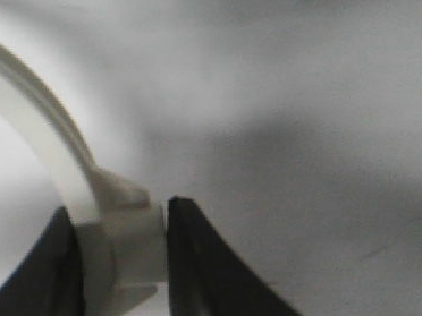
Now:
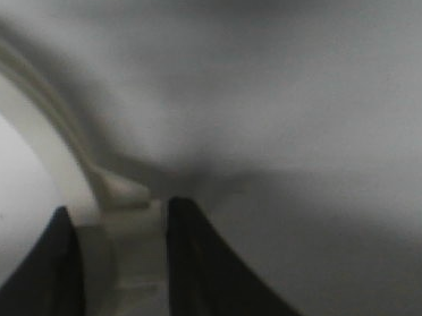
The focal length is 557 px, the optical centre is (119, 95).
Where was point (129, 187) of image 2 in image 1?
moved
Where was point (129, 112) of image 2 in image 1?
out of view
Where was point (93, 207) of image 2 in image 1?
moved
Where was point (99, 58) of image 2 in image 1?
out of view
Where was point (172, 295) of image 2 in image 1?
on the gripper
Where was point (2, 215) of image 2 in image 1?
out of view
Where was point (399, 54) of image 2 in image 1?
out of view
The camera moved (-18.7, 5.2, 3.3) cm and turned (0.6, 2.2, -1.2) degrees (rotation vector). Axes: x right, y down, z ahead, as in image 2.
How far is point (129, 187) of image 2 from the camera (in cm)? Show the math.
In image 1: it moved, so can't triangulate
Estimated depth ≈ 11.6 cm
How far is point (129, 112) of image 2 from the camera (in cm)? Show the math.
In image 1: out of view, so can't triangulate
Estimated depth ≈ 12.7 cm
